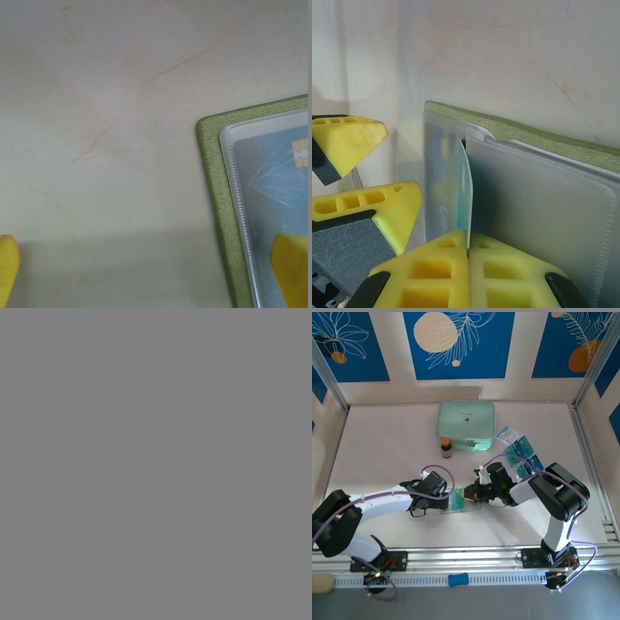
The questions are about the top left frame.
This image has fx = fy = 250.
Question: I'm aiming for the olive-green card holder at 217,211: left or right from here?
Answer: Right

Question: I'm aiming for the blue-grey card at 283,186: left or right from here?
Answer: Right

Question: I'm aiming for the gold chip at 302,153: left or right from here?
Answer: Right

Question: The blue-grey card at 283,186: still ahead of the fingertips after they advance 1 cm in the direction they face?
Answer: Yes

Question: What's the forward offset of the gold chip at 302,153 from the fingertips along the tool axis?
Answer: 2.6 cm

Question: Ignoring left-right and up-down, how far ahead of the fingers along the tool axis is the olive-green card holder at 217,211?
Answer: 1.7 cm

